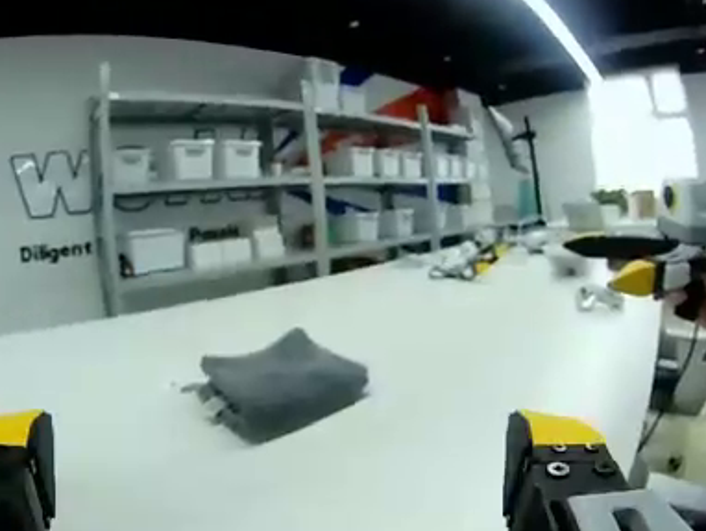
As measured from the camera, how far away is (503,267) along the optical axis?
4.753ft

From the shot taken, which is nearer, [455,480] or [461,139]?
[455,480]

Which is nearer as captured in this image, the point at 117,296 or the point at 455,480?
the point at 455,480

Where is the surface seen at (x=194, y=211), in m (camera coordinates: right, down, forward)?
(-1.212, -0.414, 2.841)

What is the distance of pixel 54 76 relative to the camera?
1935 mm

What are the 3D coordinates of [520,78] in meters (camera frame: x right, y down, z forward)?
(2.517, -2.558, 4.813)

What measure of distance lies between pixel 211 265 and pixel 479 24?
137.81 inches

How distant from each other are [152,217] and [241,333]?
2193 mm

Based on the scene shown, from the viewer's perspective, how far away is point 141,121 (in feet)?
7.933

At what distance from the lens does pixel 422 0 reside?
288.6 centimetres

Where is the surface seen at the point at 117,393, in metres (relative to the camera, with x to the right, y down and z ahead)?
(-0.358, 0.208, 0.512)

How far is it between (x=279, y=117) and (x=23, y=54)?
2142mm

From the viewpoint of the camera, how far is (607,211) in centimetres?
308.1

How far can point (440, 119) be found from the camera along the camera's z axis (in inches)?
200.35

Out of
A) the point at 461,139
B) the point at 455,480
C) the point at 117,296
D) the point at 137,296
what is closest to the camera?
the point at 455,480

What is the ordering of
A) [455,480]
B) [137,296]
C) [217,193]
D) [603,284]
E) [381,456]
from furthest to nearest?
[217,193] → [137,296] → [603,284] → [381,456] → [455,480]

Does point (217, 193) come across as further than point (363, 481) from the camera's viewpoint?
Yes

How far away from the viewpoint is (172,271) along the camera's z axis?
2345mm

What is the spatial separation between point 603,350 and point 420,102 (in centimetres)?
487.3

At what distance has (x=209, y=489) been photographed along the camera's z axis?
318mm

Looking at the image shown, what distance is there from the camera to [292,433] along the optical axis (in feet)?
1.426

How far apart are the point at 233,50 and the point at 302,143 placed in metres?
1.067

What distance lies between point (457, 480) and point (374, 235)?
3.241 meters
